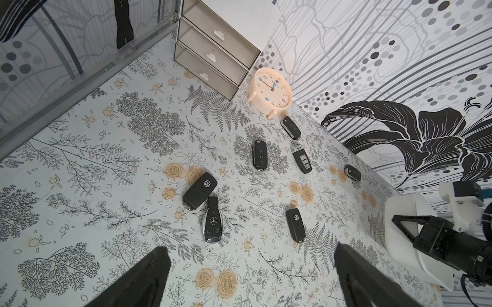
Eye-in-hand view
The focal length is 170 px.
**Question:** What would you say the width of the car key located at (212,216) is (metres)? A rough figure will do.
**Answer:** 0.03m

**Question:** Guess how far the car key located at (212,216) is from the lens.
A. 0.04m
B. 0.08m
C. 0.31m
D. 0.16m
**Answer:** C

